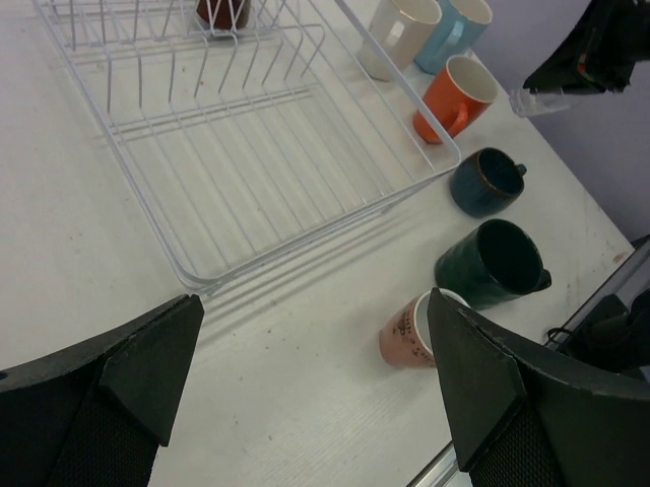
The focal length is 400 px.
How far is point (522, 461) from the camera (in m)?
0.075
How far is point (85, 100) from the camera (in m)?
0.410
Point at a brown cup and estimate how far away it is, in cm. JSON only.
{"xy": [404, 340], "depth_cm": 35.4}
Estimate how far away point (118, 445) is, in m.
0.092
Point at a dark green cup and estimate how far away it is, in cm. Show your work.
Location: (468, 268)
Edge pixels: (470, 233), (504, 300)
Apparent span = √((504 − 470)² + (300 − 233)²) = 75 px
Actual span ≈ 7.8 cm
Depth = focal length × actual span ÷ apparent span = 400 × 7.8 ÷ 75 = 41.6 cm
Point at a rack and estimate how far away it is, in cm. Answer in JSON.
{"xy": [256, 141], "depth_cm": 46.9}
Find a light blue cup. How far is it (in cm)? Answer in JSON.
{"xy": [465, 17], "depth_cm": 56.0}
